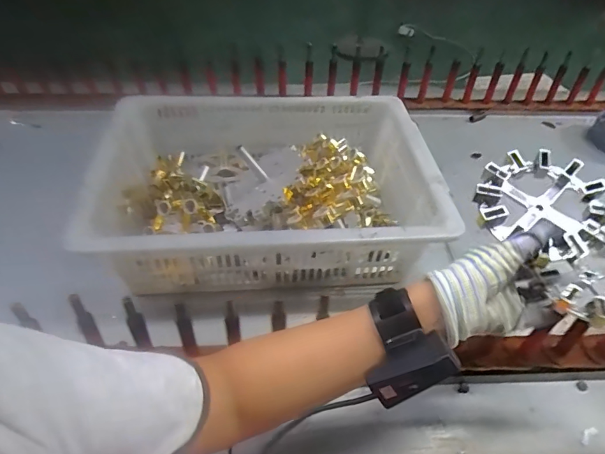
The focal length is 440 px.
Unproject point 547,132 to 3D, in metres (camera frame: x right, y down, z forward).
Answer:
(0.553, -0.212, 0.987)

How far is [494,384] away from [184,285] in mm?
428

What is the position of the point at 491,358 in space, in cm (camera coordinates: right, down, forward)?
(23.5, 16.4, 54.7)

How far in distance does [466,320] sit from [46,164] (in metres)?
0.675

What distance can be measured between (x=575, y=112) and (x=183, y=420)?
109.4cm

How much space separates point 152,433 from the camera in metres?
0.282

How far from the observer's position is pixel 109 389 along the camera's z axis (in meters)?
0.256

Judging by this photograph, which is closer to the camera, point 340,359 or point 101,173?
point 340,359

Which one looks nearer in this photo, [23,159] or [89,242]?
[89,242]

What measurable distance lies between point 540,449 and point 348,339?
297 mm

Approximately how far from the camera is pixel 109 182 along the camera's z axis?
63.9 cm

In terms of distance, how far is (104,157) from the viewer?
66.1 centimetres

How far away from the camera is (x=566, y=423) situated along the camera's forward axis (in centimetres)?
51.3

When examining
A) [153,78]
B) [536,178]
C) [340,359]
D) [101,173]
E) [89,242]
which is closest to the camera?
[340,359]

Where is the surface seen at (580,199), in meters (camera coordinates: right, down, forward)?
(0.276, -0.027, 0.435)

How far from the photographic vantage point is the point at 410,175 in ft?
2.340

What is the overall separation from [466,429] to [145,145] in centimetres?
63.7

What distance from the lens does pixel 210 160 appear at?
796mm

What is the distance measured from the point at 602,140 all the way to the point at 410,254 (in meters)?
0.658

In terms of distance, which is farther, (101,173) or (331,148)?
(331,148)

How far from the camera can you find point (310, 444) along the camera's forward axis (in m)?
0.484

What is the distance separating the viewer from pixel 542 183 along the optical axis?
1.488 ft

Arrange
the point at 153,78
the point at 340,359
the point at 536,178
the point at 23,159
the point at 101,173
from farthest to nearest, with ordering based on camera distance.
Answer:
the point at 153,78
the point at 23,159
the point at 101,173
the point at 536,178
the point at 340,359
